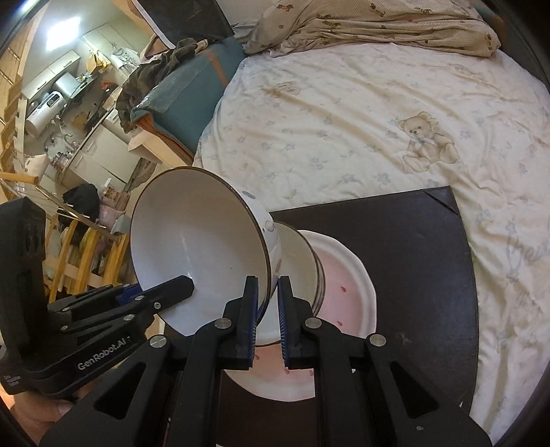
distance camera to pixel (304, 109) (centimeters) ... 43.1
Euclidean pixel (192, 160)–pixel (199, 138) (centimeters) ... 7.4
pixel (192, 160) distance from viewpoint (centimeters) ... 55.8
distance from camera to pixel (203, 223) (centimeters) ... 15.0
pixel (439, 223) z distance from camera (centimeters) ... 21.3
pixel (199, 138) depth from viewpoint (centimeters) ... 56.0
